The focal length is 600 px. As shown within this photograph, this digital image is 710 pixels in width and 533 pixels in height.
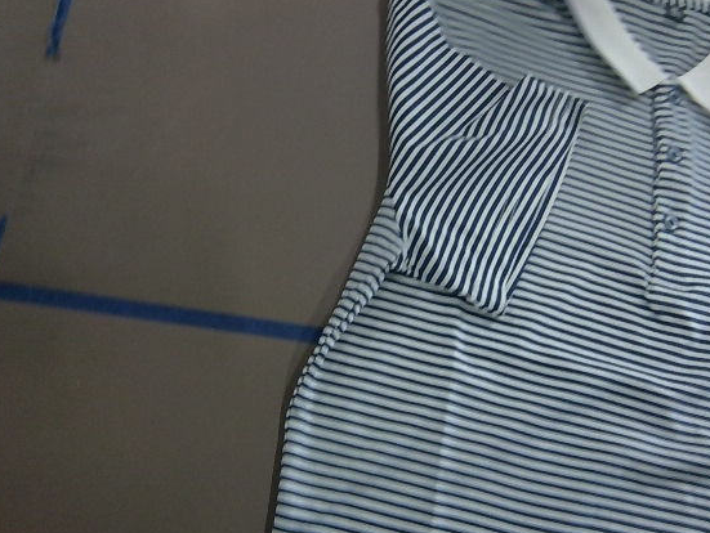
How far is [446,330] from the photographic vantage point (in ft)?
1.15

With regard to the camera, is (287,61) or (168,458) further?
(287,61)

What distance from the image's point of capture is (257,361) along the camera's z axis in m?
0.33

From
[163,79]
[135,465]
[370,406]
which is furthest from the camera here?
[163,79]

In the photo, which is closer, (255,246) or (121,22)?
(255,246)

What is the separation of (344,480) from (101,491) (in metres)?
0.12

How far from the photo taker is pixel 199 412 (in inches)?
12.34

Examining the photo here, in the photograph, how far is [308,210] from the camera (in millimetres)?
358

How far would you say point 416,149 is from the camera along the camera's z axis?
1.219ft

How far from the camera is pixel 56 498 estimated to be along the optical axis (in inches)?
11.40

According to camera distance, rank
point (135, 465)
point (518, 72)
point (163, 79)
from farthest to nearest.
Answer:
1. point (518, 72)
2. point (163, 79)
3. point (135, 465)

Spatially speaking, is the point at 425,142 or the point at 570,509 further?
the point at 425,142

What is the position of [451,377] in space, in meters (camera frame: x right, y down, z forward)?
(0.055, 0.064, 0.342)

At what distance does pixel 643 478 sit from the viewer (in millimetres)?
343

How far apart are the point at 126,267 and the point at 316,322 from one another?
0.355 feet

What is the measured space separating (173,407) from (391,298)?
0.439 ft

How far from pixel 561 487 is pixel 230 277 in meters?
0.22

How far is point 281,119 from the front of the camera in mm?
371

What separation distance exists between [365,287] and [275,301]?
0.172 feet

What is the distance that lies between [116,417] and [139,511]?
48 mm

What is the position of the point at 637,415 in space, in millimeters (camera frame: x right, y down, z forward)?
(167, 88, 353)

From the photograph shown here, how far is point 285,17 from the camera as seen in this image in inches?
15.49

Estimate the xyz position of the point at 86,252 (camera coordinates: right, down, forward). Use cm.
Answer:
(-14.6, -0.7, 32.7)
